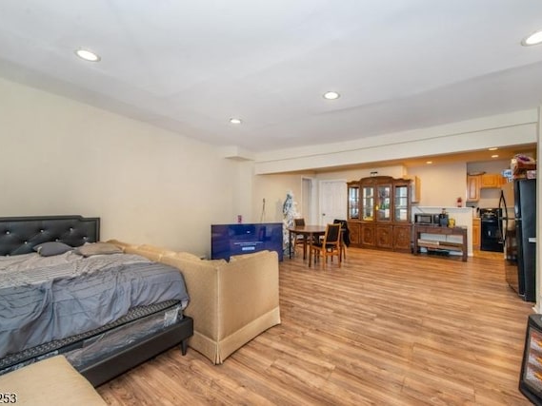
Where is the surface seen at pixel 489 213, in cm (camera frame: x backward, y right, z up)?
(-683, 583, -28)

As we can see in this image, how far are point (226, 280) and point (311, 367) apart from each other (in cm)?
97

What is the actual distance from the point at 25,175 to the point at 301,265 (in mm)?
4411

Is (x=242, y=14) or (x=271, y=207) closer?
(x=242, y=14)

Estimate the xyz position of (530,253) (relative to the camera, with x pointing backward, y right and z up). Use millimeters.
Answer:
(-3355, 3398, -662)

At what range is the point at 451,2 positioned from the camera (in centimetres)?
150

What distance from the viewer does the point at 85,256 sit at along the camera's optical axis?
2551mm

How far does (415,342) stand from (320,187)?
6442 mm

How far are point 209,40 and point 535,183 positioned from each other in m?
4.18

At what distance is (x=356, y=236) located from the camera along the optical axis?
732 centimetres

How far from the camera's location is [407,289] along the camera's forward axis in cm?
384

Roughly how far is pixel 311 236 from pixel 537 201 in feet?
10.8

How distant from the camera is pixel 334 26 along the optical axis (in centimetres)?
169

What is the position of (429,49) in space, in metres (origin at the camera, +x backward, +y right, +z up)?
(-1.94, 1.20, 1.17)

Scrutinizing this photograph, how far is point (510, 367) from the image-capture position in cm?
204

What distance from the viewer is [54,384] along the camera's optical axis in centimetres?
108

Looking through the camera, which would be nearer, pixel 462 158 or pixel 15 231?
pixel 15 231

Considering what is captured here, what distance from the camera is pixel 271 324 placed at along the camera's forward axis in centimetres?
266

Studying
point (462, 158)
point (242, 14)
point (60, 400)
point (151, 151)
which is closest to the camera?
point (60, 400)

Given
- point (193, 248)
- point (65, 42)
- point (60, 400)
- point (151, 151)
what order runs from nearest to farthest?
point (60, 400) → point (65, 42) → point (151, 151) → point (193, 248)

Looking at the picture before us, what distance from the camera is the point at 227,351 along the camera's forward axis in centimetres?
213

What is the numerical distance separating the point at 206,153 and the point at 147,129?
4.02 feet

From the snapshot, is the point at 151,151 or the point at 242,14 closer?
the point at 242,14
